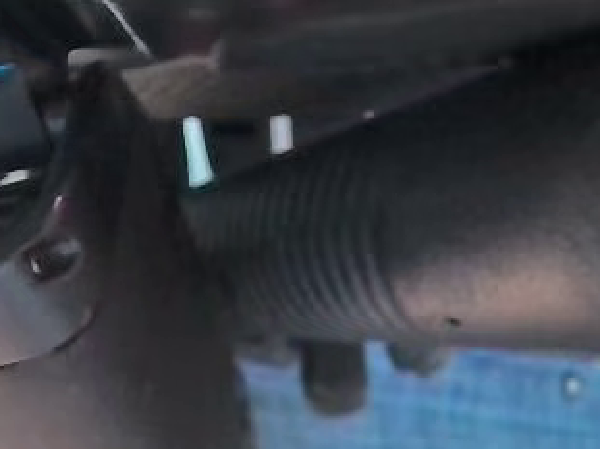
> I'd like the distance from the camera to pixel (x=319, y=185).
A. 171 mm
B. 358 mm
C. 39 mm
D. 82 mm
D.
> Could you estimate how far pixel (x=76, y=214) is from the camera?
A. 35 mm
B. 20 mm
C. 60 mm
C.
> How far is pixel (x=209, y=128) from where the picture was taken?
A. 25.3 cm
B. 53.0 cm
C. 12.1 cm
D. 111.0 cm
C.
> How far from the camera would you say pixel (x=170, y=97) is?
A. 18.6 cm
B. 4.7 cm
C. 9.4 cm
C.
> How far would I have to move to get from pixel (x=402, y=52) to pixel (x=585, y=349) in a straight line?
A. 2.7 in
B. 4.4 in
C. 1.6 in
C.
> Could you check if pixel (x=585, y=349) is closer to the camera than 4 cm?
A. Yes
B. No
B.
